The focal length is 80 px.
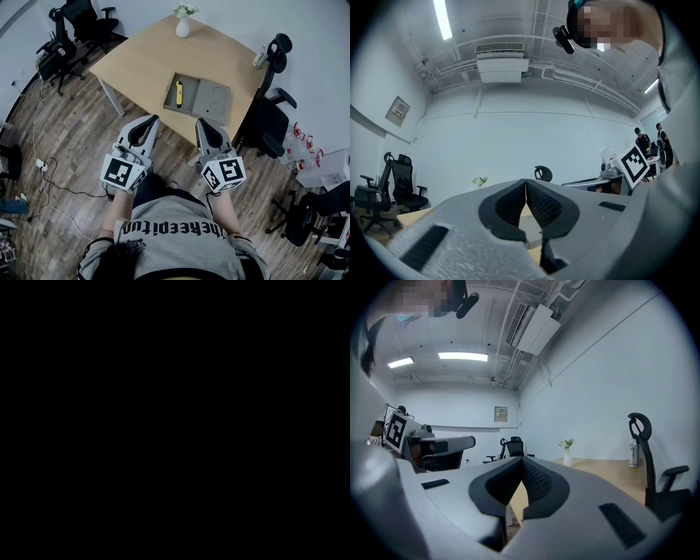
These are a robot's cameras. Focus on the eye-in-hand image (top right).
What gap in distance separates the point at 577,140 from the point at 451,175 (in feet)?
7.475

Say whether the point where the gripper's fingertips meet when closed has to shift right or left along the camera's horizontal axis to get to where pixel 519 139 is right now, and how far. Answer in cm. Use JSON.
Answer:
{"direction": "left", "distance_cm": 8.6}

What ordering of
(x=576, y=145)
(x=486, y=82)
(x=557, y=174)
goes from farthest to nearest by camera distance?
(x=486, y=82), (x=576, y=145), (x=557, y=174)

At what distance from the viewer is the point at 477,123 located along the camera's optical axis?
1384 millimetres

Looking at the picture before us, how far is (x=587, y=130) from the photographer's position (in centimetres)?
149.9

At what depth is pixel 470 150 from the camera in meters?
1.196

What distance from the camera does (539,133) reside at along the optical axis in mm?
1389

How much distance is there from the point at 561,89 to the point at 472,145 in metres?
2.412

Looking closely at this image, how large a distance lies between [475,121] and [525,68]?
140.1 centimetres

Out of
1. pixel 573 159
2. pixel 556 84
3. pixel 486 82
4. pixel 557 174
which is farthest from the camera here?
pixel 556 84

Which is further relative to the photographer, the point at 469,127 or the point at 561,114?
the point at 561,114

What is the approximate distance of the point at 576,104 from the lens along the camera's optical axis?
1763 millimetres

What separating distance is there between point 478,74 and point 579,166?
3179 millimetres

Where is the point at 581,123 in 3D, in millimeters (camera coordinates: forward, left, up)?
(1550, -1215, 309)

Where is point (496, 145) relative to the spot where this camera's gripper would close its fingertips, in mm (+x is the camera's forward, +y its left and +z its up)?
(1154, 447, -55)

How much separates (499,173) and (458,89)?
2380 millimetres

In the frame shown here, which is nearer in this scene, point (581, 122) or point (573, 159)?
point (573, 159)

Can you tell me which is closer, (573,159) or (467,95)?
(573,159)

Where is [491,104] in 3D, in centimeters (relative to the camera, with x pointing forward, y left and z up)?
(156.9, 67.4, 70.5)

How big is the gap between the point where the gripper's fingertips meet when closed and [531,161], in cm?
114.3

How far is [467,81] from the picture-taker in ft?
5.501

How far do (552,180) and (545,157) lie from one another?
1.195 ft

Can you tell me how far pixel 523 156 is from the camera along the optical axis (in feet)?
4.042

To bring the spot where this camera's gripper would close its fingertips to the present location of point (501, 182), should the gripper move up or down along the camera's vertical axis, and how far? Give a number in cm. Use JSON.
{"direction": "down", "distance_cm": 57.3}

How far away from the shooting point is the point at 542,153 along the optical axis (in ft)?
4.160

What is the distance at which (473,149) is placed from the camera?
120.7 cm

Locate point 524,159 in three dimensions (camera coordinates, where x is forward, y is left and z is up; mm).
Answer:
(1214, -1, -317)
